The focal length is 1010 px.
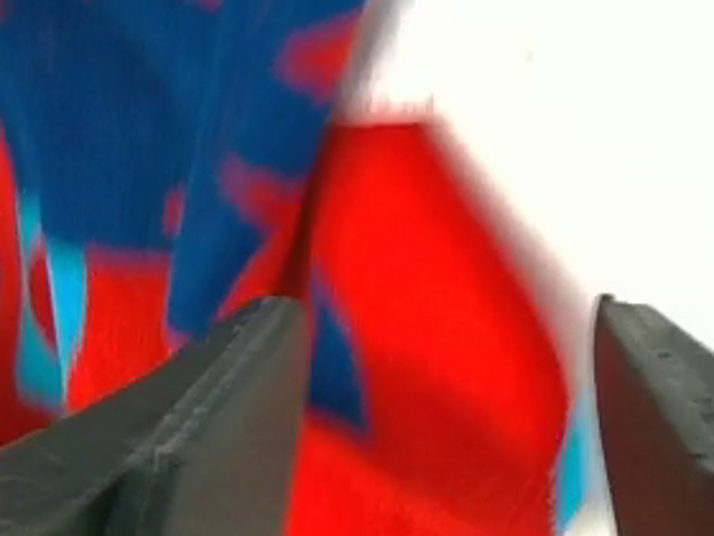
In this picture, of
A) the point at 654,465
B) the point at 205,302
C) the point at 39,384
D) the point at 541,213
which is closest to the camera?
the point at 654,465

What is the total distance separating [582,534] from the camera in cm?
25.9

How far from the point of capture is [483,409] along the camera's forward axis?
0.771 feet

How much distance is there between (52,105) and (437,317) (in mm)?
120

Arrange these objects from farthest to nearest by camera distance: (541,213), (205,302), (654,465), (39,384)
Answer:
(39,384) → (205,302) → (541,213) → (654,465)

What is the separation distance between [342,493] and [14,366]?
0.395ft

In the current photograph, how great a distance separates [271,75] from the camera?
22.5 cm

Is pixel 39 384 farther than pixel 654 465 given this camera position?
Yes

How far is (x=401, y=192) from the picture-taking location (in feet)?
0.757

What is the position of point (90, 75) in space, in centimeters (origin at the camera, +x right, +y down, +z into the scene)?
(-6.9, -5.0, 26.4)

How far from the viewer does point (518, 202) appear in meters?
0.230

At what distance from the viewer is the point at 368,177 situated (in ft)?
0.762

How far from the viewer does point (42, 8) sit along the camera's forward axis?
263 millimetres

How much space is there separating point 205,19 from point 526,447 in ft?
0.406

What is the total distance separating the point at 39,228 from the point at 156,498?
0.222 meters

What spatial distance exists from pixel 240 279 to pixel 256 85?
4.7 cm

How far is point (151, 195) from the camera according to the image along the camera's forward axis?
0.263 metres

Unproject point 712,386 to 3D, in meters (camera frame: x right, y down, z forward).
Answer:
(0.036, 0.012, 0.100)

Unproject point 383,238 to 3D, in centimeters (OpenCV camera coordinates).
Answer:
(0.7, -0.7, 23.4)

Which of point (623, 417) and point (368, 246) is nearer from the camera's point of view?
point (623, 417)

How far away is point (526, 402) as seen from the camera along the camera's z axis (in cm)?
23.1

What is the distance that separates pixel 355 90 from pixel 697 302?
0.093 metres

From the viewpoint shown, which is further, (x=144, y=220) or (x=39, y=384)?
(x=39, y=384)
